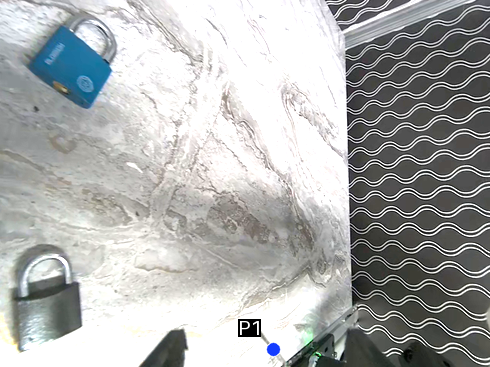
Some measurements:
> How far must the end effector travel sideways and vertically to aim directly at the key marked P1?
That's 1.2 cm to the right and 24.8 cm down.
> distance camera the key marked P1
The depth is 35.0 cm.
